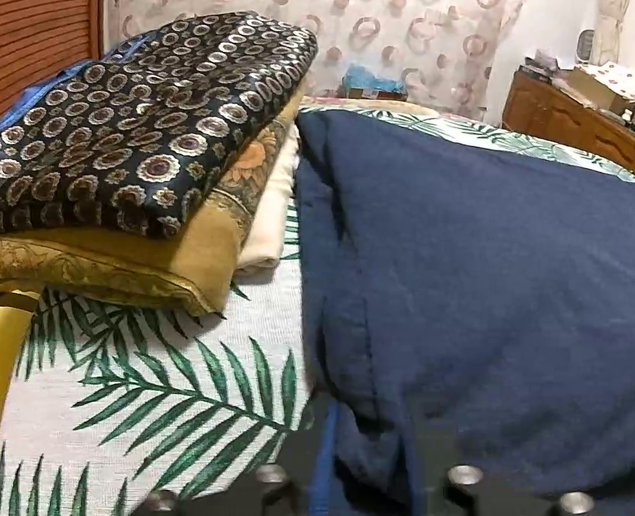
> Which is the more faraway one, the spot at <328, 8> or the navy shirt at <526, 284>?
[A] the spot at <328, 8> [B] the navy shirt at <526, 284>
[A]
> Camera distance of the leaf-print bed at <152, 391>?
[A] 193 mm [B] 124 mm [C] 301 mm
[B]
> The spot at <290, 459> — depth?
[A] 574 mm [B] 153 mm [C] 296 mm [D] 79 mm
[D]
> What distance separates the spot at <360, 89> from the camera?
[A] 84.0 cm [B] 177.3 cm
[B]
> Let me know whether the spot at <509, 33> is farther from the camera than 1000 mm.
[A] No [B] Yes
[B]
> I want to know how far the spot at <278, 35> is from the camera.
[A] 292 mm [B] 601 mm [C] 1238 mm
[A]
